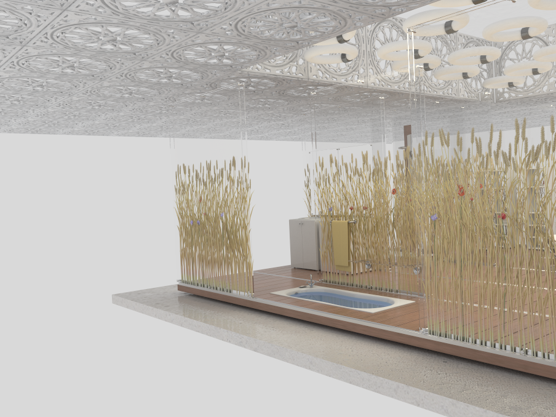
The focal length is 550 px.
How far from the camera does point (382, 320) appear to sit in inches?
206

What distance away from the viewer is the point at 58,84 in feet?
23.3

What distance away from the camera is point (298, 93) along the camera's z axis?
8523 millimetres

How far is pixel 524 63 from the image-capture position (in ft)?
12.6

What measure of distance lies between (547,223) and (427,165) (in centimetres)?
107

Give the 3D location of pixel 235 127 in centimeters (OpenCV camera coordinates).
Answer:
(-52, -99, 664)

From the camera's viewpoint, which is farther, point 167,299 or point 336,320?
point 167,299

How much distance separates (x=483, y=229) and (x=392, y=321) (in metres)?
1.44

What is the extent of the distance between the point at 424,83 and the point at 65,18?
9.94 ft

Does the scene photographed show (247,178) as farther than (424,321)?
Yes

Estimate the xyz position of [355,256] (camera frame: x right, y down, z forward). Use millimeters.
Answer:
(985, 611, 6911)

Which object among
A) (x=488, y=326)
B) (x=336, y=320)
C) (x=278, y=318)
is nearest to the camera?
(x=488, y=326)

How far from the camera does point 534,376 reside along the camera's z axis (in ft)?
13.2

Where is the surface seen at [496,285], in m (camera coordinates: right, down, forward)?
(1.64, 0.58, 4.10)

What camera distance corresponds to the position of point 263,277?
812 centimetres

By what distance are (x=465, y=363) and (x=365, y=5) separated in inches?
119

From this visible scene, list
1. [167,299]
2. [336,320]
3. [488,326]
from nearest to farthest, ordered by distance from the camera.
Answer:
[488,326] → [336,320] → [167,299]

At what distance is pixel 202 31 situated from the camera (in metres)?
5.06

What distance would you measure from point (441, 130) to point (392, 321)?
1870mm

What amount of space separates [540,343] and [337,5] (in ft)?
9.96

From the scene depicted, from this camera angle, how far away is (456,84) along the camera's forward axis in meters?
4.26

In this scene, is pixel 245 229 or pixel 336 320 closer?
pixel 336 320

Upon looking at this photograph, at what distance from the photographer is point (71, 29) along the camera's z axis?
15.8 ft
